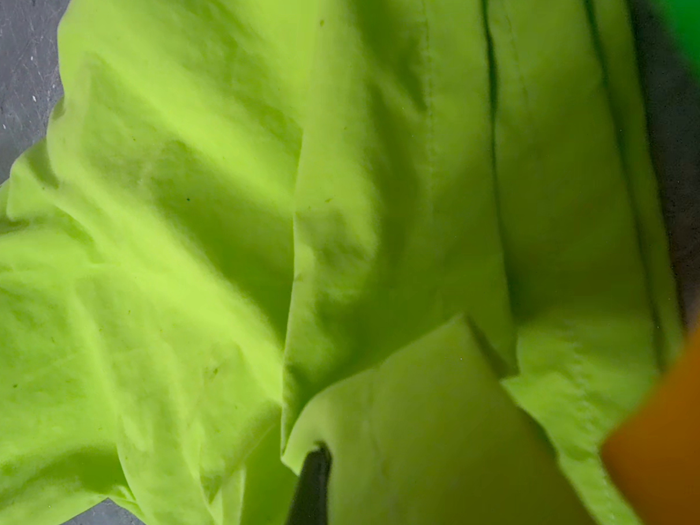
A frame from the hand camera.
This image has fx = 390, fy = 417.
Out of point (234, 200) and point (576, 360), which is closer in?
Point (576, 360).
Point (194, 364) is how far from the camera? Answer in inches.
Roughly 7.2 in.
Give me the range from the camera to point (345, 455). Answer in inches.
Roughly 3.1 in.
